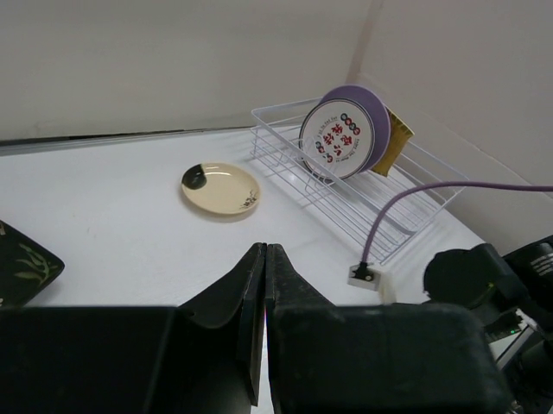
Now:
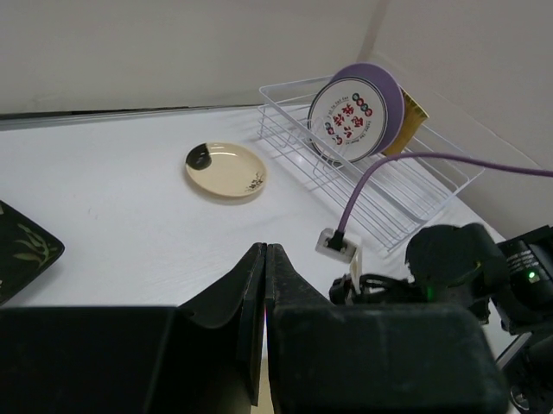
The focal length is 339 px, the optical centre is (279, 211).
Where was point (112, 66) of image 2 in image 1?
[110, 93]
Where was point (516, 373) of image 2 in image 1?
[510, 379]
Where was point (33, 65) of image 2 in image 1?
[35, 94]
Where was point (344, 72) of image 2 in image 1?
[332, 94]
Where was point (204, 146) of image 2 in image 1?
[199, 166]
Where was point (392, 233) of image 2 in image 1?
[384, 246]
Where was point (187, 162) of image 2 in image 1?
[183, 182]
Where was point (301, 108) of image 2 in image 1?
[292, 128]
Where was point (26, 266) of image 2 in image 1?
[27, 285]
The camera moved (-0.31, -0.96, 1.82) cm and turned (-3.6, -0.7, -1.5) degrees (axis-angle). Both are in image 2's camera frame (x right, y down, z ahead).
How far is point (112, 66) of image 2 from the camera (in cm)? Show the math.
Same point in image 1: (110, 93)
Lens distortion: small
Corrected for the turn = (110, 93) rotated by (3.6, 0.7, 1.5) degrees = (115, 65)
Parallax in x = 115 - 112 = 3 px, too small to triangulate
Depth ~ 63.0 cm
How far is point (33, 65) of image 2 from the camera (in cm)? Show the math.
Same point in image 1: (35, 94)
Lens distortion: small
Corrected for the turn = (35, 94) rotated by (3.6, 0.7, 1.5) degrees = (39, 64)
Parallax in x = 39 - 33 = 6 px, too small to triangulate
Depth ~ 56.0 cm
